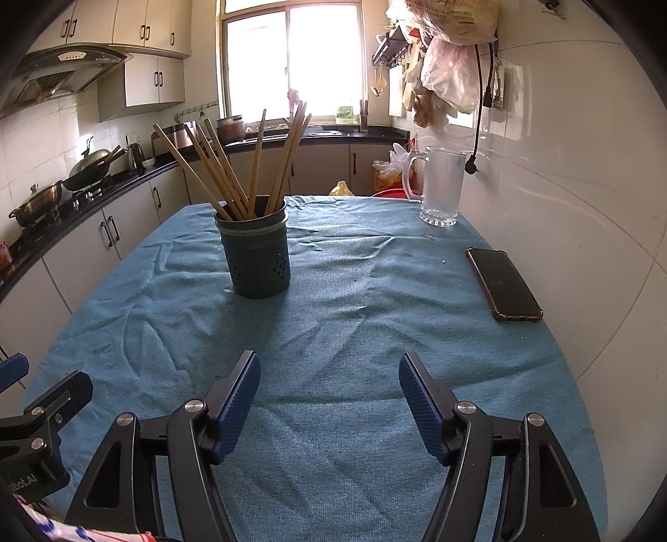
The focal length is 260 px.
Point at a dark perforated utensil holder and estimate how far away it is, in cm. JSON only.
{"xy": [255, 245], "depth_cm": 25.4}
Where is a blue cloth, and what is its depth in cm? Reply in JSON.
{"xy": [329, 460], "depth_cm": 15.4}
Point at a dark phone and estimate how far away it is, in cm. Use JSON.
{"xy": [510, 298], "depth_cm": 27.4}
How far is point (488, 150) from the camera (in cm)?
50.5
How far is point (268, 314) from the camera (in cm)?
27.8
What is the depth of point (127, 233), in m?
0.96
